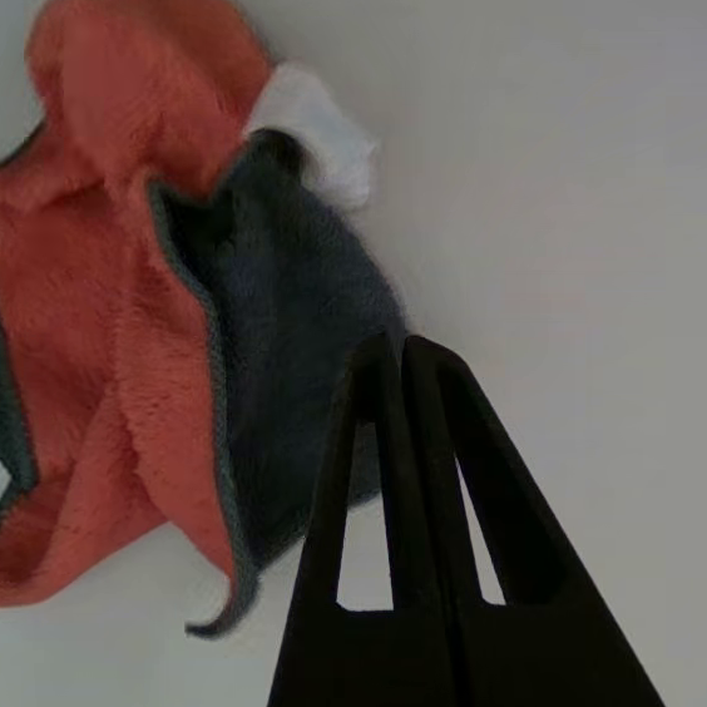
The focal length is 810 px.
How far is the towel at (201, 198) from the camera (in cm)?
24.1
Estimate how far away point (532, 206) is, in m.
0.257
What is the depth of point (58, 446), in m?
0.232
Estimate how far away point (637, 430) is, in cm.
26.3
